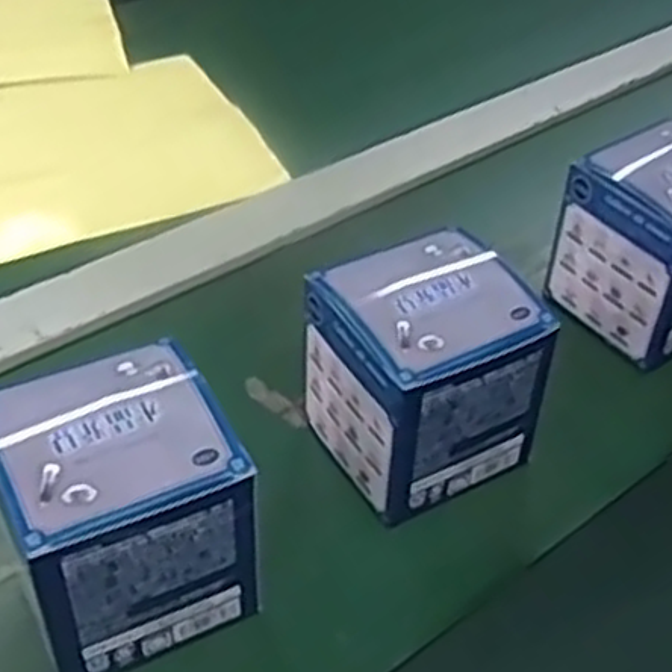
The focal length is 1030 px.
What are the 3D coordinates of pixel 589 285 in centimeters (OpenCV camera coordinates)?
(13.8, -2.8, 54.9)

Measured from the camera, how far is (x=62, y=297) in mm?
564

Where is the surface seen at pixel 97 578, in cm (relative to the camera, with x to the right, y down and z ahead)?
(-8.3, 8.5, 36.4)

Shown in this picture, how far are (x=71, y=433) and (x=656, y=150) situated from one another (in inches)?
13.05

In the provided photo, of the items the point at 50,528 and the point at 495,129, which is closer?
the point at 50,528

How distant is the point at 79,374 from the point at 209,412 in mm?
54

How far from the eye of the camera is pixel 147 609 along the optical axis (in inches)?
15.37

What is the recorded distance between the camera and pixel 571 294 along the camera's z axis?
22.28 inches

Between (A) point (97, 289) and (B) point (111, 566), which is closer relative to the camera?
(B) point (111, 566)

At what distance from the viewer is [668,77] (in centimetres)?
77.7

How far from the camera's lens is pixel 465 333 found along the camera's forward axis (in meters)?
0.422

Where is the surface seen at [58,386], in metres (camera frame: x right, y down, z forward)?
(-0.102, 0.019, 0.391)

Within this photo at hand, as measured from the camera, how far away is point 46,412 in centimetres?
37.8

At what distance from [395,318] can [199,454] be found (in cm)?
10.5

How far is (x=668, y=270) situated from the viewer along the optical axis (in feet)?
1.642

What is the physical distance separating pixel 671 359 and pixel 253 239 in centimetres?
24.7

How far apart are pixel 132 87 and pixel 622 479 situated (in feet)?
1.400

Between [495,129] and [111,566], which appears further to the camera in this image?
[495,129]

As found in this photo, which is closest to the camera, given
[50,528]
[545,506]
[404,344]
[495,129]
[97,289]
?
[50,528]

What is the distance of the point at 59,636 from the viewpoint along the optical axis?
376 millimetres

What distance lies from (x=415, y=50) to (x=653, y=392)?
56.0 cm

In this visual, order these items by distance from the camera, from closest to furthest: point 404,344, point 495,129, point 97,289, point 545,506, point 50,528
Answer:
point 50,528 < point 404,344 < point 545,506 < point 97,289 < point 495,129

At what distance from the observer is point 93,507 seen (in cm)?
35.4
